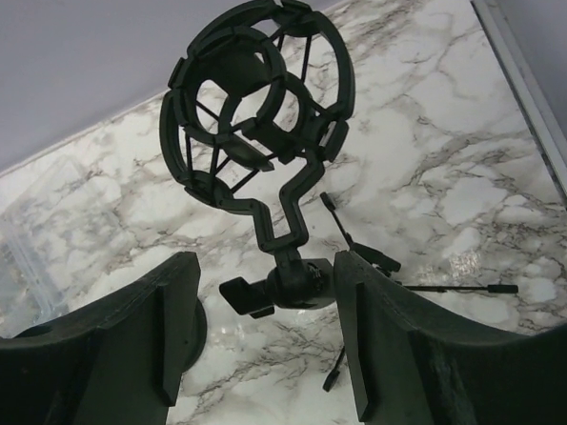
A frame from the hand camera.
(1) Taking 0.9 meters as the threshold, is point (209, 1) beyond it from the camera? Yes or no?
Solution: no
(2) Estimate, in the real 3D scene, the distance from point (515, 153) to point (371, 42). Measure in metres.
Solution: 0.200
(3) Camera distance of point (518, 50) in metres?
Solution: 0.371
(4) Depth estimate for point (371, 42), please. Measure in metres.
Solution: 0.430
